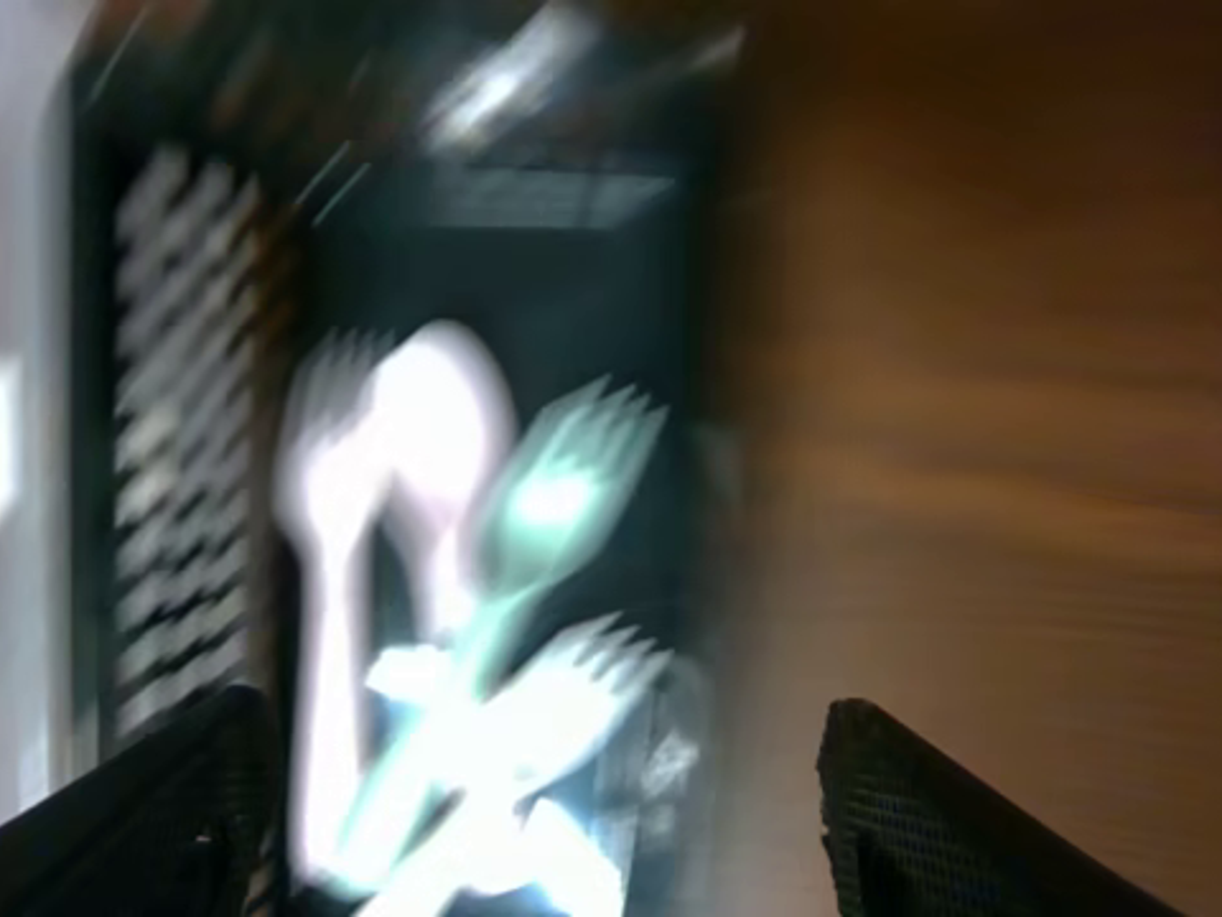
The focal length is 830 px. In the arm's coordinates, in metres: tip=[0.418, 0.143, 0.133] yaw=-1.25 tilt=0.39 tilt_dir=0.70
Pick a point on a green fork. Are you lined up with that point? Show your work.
Green fork: pixel (553, 513)
Going straight down, the gripper lands at: (622, 544)
Gap right in the picture ≈ -0.019 m
Gap up in the picture ≈ 0.009 m
Picture right, in the arm's axes = (cos(yaw), sin(yaw)) = (cos(-1.25), sin(-1.25)) = (0.315, -0.949)
Picture up, in the arm's axes = (-sin(yaw), cos(yaw)) = (0.949, 0.315)
Move = gap right × picture right + gap up × picture up = -0.019 × (0.315, -0.949) + 0.009 × (0.949, 0.315) = (0.003, 0.021) m
New position = tip + move = (0.418, 0.143) + (0.003, 0.021) = (0.421, 0.164) m
Distance to move = √(0.003² + 0.021²) = 0.021 m
Lined up (within 0.02 m)? 0.021 ≥ 0.02, so no
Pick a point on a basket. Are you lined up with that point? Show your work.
Basket: pixel (159, 459)
Going straight down, the gripper lands at: (622, 544)
Gap right in the picture ≈ -0.103 m
Gap up in the picture ≈ 0.027 m
Picture right, in the arm's axes = (cos(yaw), sin(yaw)) = (cos(-1.25), sin(-1.25)) = (0.315, -0.949)
Picture up, in the arm's axes = (-sin(yaw), cos(yaw)) = (0.949, 0.315)
Move = gap right × picture right + gap up × picture up = -0.103 × (0.315, -0.949) + 0.027 × (0.949, 0.315) = (-0.007, 0.106) m
New position = tip + move = (0.418, 0.143) + (-0.007, 0.106) = (0.411, 0.249) m
Distance to move = √((-0.007)² + 0.106²) = 0.106 m
Lined up (within 0.02 m)? 0.106 ≥ 0.02, so no
